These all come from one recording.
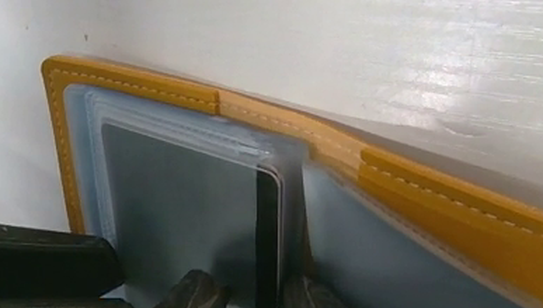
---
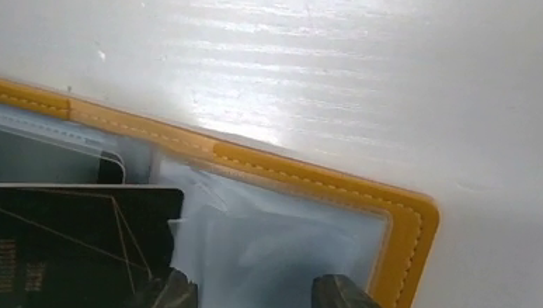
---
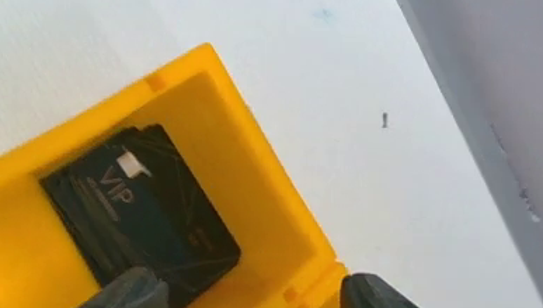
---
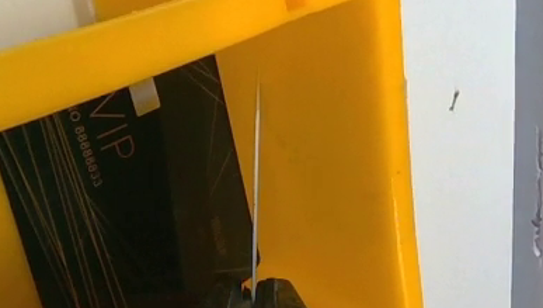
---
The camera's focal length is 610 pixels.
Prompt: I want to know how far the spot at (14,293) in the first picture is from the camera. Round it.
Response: 17 centimetres

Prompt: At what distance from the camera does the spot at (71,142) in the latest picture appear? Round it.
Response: 17 centimetres

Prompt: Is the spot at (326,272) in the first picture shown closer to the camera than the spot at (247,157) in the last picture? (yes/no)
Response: Yes

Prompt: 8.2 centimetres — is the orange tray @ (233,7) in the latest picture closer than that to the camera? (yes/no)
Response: No

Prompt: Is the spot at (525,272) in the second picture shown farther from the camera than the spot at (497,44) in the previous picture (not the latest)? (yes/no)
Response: No

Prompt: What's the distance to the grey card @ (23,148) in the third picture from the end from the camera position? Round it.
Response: 17 centimetres

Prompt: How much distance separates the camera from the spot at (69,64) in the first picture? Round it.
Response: 17 centimetres

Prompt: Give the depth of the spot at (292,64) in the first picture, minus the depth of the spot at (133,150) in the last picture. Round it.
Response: -5 centimetres

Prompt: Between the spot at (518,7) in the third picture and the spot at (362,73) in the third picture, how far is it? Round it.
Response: 13 centimetres

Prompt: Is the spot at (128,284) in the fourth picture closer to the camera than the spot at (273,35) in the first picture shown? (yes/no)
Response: No

